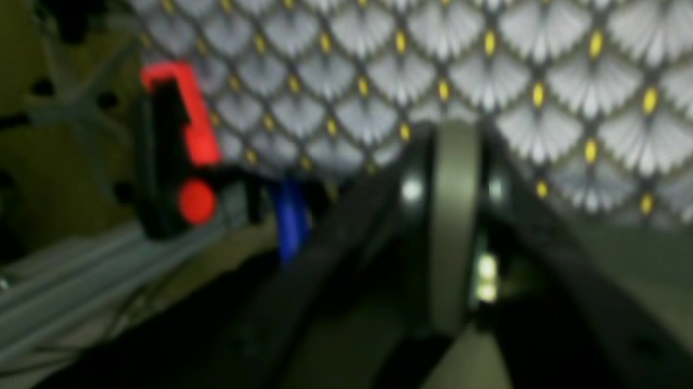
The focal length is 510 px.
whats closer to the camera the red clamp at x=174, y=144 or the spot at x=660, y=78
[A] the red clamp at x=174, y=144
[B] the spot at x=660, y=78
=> B
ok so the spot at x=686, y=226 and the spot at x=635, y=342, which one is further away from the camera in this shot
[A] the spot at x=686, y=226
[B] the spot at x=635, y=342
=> A
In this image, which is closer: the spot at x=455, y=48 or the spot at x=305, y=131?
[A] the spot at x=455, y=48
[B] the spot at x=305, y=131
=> A
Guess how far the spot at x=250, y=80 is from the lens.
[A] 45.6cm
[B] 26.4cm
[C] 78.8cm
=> B
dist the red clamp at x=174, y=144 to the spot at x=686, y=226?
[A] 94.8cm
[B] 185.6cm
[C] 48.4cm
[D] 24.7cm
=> D
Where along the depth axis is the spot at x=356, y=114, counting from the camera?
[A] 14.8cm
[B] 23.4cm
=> B
